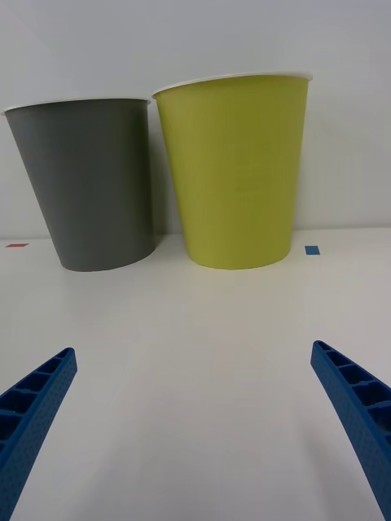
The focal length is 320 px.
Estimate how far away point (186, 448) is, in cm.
19.4
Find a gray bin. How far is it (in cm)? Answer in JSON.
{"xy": [91, 180], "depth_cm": 42.1}
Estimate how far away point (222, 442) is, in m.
0.20
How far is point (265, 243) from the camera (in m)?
0.43
